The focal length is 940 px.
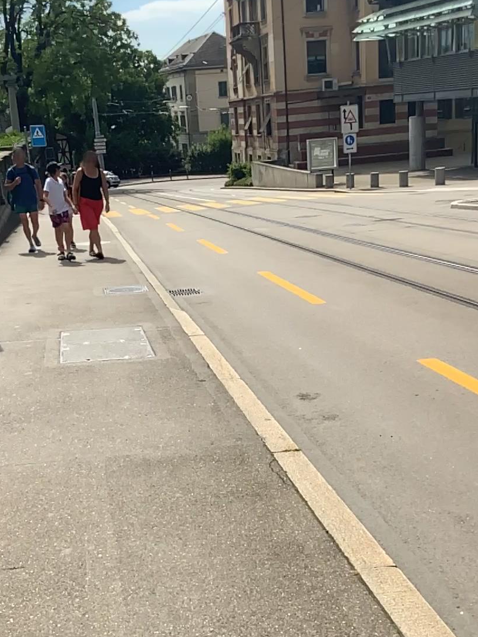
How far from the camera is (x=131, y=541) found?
362 cm

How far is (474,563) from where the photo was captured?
11.4 feet

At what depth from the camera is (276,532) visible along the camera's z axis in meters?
3.66

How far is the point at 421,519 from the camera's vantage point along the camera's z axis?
12.6ft

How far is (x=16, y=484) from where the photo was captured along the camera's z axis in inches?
170

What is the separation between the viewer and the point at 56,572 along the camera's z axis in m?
3.35

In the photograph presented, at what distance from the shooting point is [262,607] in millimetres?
3033

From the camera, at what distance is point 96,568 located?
3.38 m
